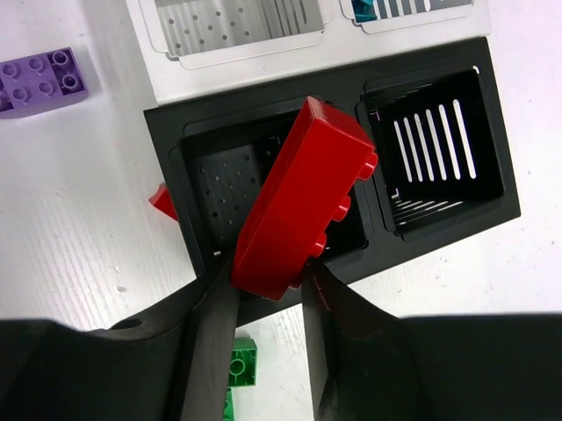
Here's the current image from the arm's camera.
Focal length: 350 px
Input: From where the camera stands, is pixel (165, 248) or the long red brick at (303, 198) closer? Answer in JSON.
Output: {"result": "long red brick at (303, 198)"}
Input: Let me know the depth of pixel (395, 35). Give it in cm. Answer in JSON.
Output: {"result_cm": 17.8}
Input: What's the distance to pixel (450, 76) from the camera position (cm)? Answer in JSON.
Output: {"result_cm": 19.6}
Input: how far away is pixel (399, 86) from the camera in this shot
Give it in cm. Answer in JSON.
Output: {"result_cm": 18.2}
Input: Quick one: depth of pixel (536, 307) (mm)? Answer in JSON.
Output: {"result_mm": 383}
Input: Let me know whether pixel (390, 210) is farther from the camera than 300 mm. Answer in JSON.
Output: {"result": false}
